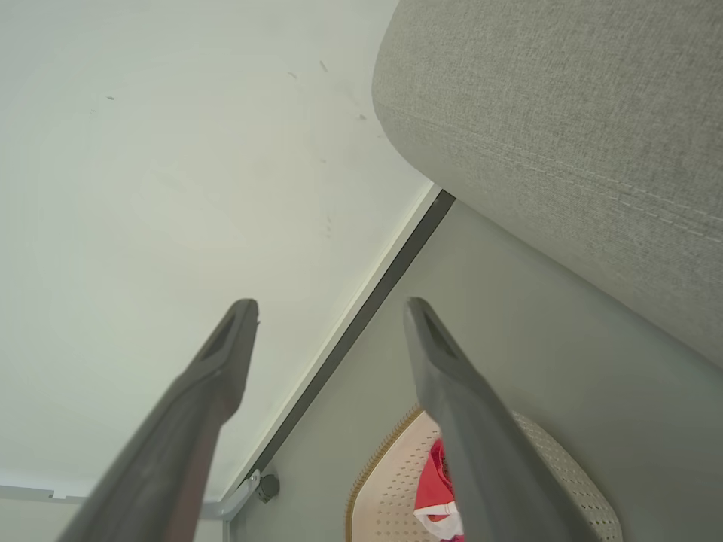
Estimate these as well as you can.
In the real scene, point (605, 51) and the basket located at (388, 489) are separated by 552 mm, point to point.
The camera sees point (389, 310) at a depth of 805 mm.
Comparing point (553, 48) with point (28, 61), the object at greater depth is point (28, 61).
Seen from the camera, the basket located at (388, 489) lies at a depth of 520 mm.
The distance from the camera to point (71, 333) is 666 mm.
The depth of point (605, 51) is 181 mm.
The distance from the camera to point (510, 471) is 63 mm.
Along the camera's viewing axis, point (618, 211) is 185 mm out.
